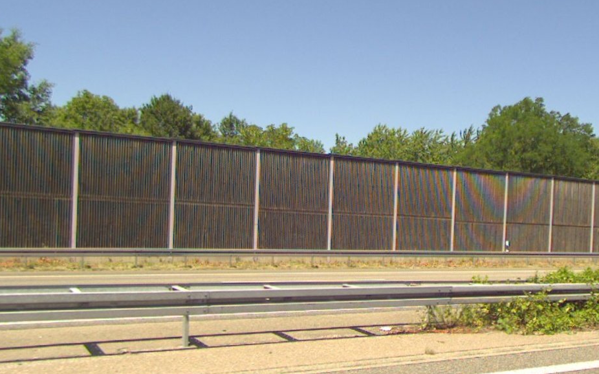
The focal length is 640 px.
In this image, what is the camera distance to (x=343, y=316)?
35.2 ft

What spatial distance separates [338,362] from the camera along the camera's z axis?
7.22 m

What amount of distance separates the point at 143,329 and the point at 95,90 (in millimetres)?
54483

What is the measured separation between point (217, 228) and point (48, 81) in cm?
1548

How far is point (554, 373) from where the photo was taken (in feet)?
21.9

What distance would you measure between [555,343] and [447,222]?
27561 mm

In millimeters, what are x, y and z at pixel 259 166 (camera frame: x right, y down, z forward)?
(-1889, -887, 30543)

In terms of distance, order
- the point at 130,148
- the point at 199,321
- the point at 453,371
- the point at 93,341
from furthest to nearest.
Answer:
the point at 130,148, the point at 199,321, the point at 93,341, the point at 453,371

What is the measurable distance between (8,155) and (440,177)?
2150 centimetres

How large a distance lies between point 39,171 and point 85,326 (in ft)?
61.8

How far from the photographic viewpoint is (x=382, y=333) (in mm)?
9286

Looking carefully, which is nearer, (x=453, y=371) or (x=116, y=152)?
(x=453, y=371)

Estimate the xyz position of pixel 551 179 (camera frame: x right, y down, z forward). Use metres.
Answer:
(16.00, -0.44, 39.58)

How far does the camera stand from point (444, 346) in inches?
323

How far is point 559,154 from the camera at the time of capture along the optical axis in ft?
166

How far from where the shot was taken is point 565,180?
40171 millimetres

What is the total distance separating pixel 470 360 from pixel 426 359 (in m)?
0.52

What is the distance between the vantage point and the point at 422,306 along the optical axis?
33.0ft

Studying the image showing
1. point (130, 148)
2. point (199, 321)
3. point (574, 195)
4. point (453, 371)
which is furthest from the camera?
point (574, 195)

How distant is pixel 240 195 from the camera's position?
3011cm

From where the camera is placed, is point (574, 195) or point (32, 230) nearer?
point (32, 230)

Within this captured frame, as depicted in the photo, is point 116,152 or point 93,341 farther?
point 116,152

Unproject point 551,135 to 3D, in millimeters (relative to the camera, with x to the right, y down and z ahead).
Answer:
(20475, -4029, 50892)
